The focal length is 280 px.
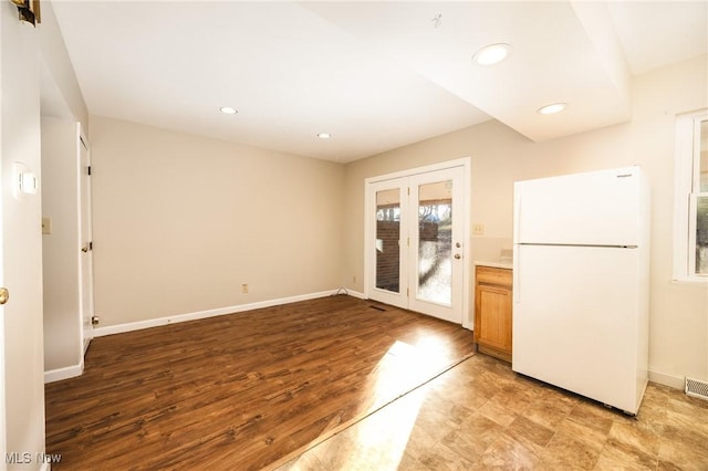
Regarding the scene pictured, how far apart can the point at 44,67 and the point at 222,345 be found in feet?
8.23

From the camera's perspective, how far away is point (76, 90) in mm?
2389

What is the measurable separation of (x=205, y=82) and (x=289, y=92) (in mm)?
714

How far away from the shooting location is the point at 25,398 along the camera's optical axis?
1144mm

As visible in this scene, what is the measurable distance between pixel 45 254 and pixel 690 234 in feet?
16.4

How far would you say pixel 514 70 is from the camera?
1632 mm

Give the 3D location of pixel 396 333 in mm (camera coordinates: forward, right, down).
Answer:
(3264, 501, 1151)

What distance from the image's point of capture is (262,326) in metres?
3.47

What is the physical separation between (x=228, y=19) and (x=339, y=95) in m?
1.14

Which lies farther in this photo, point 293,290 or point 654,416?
point 293,290

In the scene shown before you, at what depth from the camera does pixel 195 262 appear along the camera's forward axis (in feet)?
12.4

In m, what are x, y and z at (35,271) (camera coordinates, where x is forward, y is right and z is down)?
(1.26, -1.44, 0.16)

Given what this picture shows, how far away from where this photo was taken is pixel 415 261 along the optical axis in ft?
13.6

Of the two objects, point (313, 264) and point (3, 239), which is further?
point (313, 264)

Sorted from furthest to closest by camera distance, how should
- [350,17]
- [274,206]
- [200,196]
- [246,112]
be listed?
[274,206], [200,196], [246,112], [350,17]

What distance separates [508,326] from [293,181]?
3665 millimetres

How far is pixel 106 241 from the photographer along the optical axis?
10.4 ft

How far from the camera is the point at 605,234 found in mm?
1887

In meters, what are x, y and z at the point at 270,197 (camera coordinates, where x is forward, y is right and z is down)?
(4.42, -1.33, -0.61)

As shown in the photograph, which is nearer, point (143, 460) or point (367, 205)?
point (143, 460)

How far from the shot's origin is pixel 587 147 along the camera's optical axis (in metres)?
2.55

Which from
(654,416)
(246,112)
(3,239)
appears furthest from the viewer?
(246,112)

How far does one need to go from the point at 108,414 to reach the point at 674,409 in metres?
3.76
